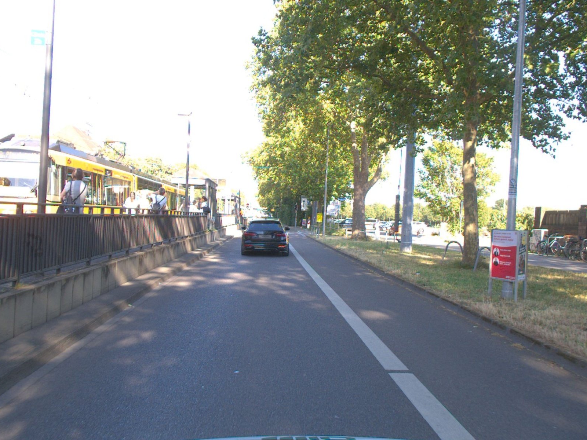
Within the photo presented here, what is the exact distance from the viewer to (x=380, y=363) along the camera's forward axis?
20.7 ft

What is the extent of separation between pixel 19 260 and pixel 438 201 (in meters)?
58.3

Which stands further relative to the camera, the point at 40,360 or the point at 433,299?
the point at 433,299

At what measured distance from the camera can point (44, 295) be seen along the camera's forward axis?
23.7 feet

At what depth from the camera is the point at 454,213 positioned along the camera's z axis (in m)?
61.2

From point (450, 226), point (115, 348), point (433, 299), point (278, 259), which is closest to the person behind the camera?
point (115, 348)

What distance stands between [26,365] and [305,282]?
8521 millimetres

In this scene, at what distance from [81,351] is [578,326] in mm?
6333

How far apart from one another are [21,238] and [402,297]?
719cm

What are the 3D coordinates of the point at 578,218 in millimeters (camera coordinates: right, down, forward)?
(14141, -85, 29808)

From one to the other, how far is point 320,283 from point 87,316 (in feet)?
21.1

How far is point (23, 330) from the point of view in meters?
6.63

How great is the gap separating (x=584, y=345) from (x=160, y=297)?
22.9 feet

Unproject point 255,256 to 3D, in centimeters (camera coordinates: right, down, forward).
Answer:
(-142, 129, 2197)

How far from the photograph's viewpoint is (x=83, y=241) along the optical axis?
30.1 ft

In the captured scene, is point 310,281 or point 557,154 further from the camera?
point 557,154

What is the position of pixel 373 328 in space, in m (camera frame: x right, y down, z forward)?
(1.11, 1.43, 8.22)

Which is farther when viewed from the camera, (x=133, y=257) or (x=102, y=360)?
(x=133, y=257)

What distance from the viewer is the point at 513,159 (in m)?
10.9

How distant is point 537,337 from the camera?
7.34 meters

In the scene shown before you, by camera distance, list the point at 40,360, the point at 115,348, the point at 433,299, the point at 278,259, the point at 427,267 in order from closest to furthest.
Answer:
the point at 40,360
the point at 115,348
the point at 433,299
the point at 427,267
the point at 278,259

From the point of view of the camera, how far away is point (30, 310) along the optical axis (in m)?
6.82

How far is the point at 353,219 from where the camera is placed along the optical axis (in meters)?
39.9
